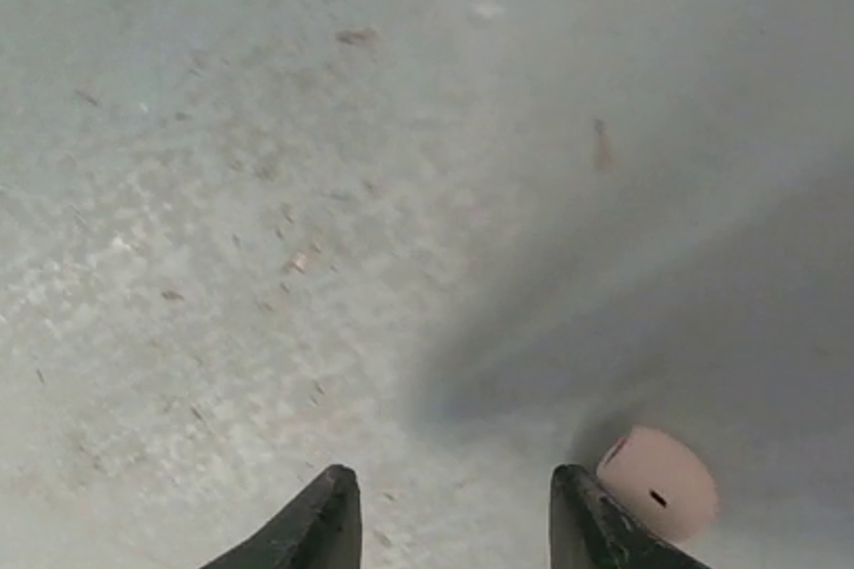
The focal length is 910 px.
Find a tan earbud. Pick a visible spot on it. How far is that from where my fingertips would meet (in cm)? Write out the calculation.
Where the fingertips would meet: at (451, 480), depth ~ 14.9 cm
Tan earbud: at (660, 480), depth ~ 14.1 cm
Ahead = object depth - fingertip depth = 14.1 - 14.9 = -0.8 cm
Right of the fingertips ~ 3.3 cm
Down from the fingertips ~ -0.1 cm
Distance = sqrt(ahead**2 + right**2 + down**2) = sqrt((-0.8)**2 + 3.3**2 + (-0.1)**2) = 3.4 cm
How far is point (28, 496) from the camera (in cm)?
21.5
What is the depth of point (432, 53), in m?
0.122
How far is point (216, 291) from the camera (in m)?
0.159
